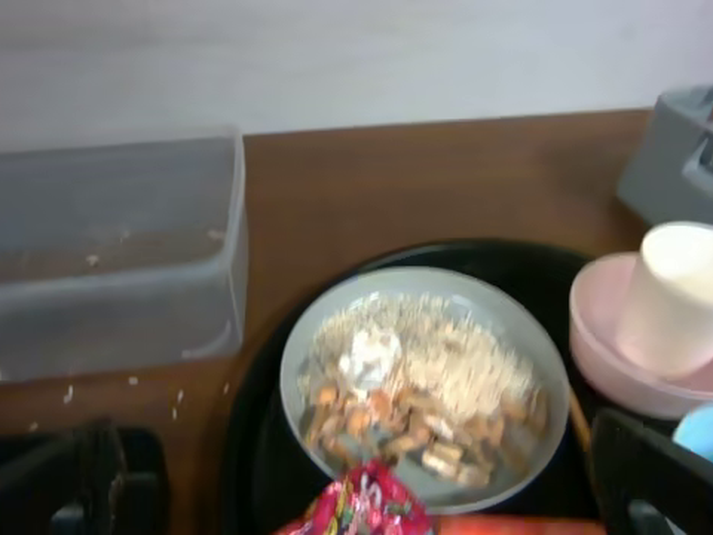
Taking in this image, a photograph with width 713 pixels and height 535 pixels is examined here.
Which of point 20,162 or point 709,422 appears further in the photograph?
point 20,162

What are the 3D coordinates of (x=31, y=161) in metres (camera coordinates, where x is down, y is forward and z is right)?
(-0.091, 0.413, -0.279)

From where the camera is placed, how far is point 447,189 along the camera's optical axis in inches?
20.27

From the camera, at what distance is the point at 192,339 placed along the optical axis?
1.105 feet

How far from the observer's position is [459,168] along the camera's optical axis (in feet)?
1.788

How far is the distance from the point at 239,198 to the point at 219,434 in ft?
0.518

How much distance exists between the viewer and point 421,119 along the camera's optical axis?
628mm

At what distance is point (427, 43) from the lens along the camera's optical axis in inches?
22.21

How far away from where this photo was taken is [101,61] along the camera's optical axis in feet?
1.757

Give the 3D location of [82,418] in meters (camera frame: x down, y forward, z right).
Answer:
(0.101, 0.322, -0.184)

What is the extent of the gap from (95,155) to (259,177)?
0.170 m

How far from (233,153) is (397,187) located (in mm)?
181

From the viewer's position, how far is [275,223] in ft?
1.561

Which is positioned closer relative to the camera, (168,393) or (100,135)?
(168,393)

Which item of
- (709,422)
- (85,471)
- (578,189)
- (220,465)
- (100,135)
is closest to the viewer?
(85,471)

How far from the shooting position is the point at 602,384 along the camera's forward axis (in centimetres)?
31.4

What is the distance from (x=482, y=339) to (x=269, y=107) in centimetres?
40.4

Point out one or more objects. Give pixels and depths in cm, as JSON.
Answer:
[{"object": "wall", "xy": [330, 60], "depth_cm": 56.4}]
